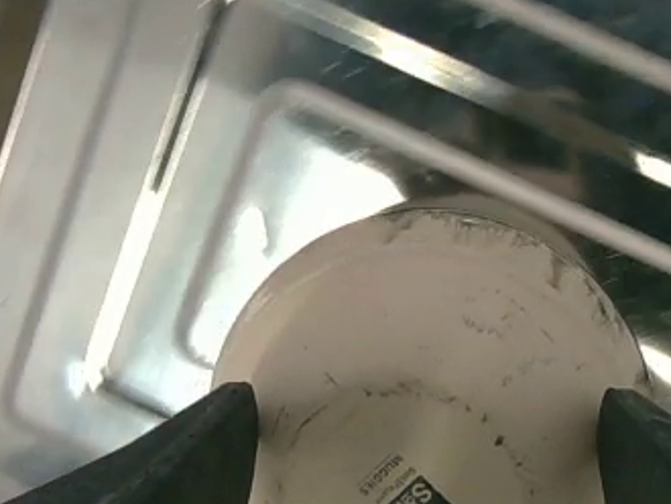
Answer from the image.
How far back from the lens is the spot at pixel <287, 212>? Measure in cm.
23 centimetres
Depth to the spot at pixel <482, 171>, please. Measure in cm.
22 centimetres
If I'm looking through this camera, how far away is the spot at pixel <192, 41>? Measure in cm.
23 centimetres
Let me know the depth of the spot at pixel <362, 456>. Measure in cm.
14 centimetres
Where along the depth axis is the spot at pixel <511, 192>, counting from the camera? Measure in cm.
22 centimetres
